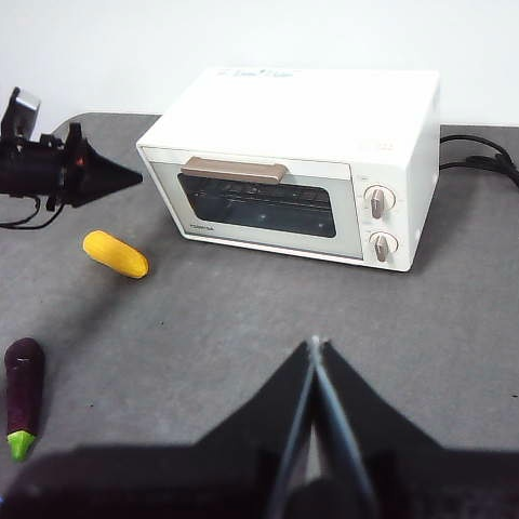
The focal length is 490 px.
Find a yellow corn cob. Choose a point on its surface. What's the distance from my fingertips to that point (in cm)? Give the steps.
Where the fingertips would meet: pixel (318, 352), depth ≈ 13.4 cm
Yellow corn cob: pixel (105, 248), depth ≈ 74.9 cm
Forward = object depth - fingertip depth = 74.9 - 13.4 = 61.5 cm
Right of the fingertips ≈ -32.7 cm
Down from the fingertips ≈ -4.1 cm
Straight-line distance = √(forward² + right² + down²) = √(61.5² + (-32.7)² + (-4.1)²) = 69.8 cm
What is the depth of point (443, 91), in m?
0.873
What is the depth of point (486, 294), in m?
0.636
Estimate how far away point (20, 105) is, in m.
0.515
